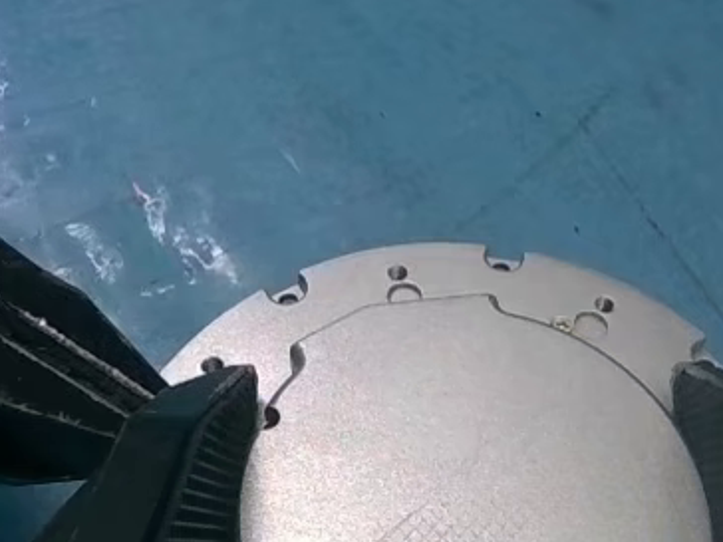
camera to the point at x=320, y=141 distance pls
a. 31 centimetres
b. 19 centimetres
b
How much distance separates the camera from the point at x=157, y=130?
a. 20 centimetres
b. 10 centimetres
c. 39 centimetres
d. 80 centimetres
a
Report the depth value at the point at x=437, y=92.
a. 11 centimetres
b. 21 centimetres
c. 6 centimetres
b
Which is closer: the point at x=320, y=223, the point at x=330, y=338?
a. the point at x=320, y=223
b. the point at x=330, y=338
b
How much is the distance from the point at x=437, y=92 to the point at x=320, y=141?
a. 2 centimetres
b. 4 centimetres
b
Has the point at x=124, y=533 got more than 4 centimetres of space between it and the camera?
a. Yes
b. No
a
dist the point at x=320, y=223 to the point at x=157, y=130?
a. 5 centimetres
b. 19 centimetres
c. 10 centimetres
a
